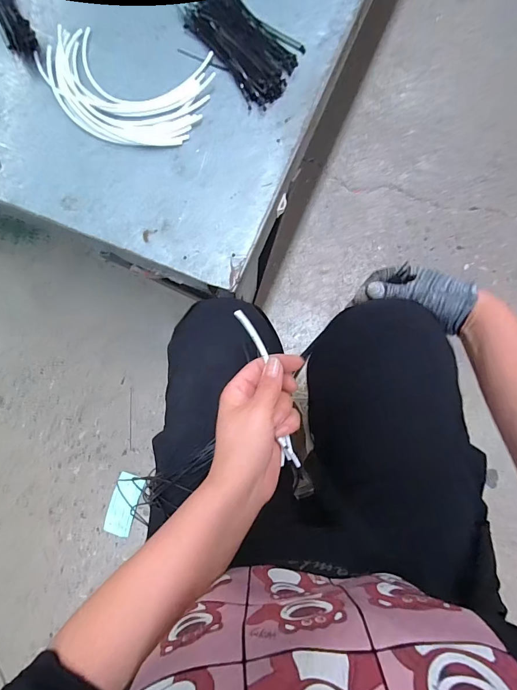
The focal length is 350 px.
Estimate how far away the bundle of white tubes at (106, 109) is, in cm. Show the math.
Endpoints: (35, 61), (210, 97)
Actual size ~ 22.2 cm
Apparent size = sqrt((210 - 35)**2 + (97 - 61)**2) = 179 px
Distance = focal length * actual size / apparent size = 350 * 22.2 / 179 = 43.4 cm
